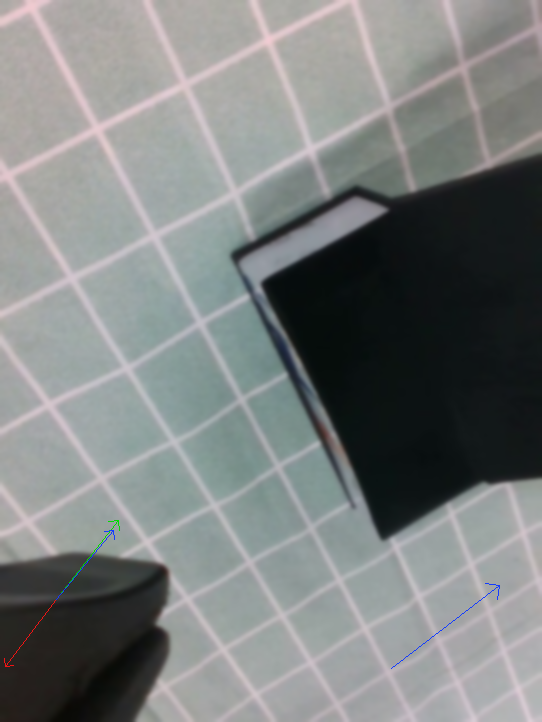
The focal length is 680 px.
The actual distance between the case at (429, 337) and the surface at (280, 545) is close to 14.7 cm.
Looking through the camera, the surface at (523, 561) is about 44.0 cm away.
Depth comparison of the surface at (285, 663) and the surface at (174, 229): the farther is the surface at (285, 663).
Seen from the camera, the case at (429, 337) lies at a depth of 30.7 cm.
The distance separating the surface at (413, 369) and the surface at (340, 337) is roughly 4.2 cm.
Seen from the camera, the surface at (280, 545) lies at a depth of 37.5 cm.
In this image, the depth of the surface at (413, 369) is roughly 31.4 cm.
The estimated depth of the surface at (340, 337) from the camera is 29.8 cm.
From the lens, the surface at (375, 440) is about 32.6 cm away.
